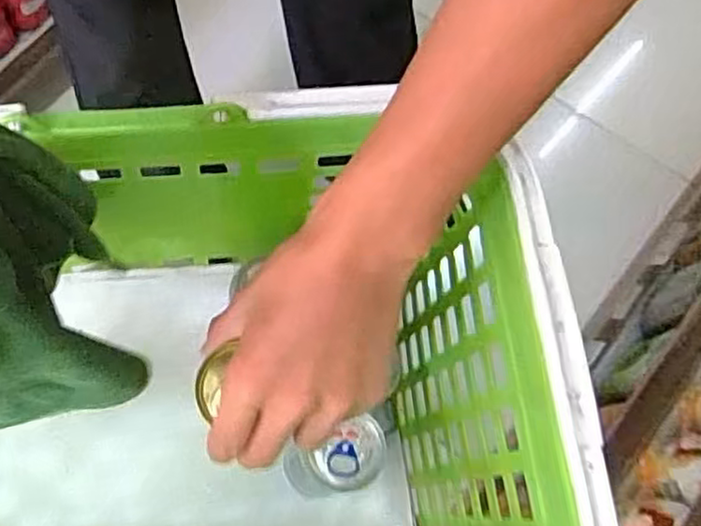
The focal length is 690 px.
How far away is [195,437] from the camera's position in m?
0.54

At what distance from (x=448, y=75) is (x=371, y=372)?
0.14 metres

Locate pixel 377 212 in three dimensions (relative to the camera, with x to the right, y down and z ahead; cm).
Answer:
(0.9, -2.2, 31.5)

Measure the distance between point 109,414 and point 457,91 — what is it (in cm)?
39.1

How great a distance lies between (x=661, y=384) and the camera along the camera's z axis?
0.69 metres

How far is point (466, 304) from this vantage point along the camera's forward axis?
0.43m

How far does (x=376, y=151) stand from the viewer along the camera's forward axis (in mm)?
320

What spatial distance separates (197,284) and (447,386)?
21.7cm

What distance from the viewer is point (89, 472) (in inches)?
20.05

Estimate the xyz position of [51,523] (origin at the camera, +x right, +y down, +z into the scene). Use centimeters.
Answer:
(-22.4, 19.6, 47.9)

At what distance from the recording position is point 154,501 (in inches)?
19.97

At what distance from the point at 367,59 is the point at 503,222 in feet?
1.48

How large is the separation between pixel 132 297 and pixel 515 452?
31.7 cm

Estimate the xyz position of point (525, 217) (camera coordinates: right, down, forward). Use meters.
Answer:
(0.085, -0.023, 0.378)

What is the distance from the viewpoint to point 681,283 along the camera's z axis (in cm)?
94.4

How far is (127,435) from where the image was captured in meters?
0.53

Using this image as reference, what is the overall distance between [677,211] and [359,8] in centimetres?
60.2

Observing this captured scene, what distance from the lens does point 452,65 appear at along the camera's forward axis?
0.30m
